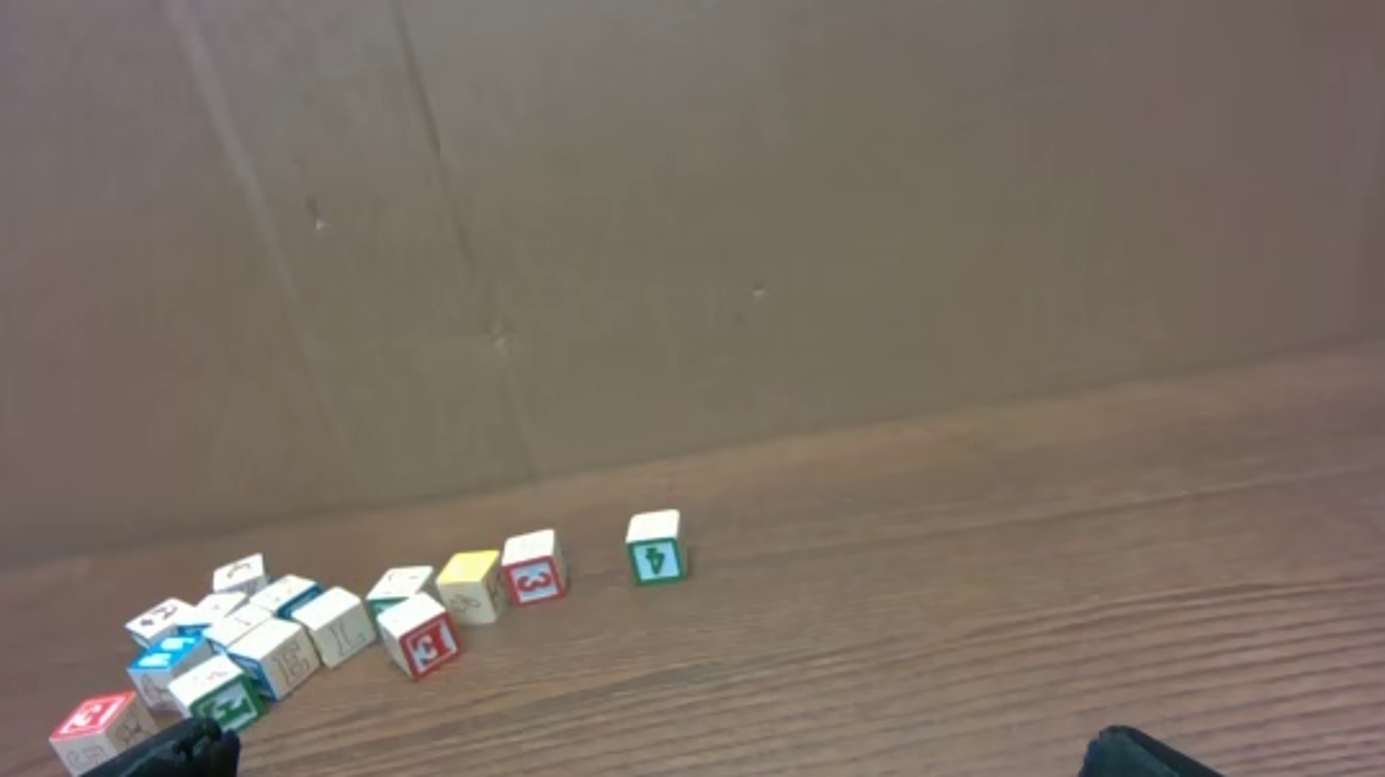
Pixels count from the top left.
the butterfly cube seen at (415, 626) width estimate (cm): 3.6
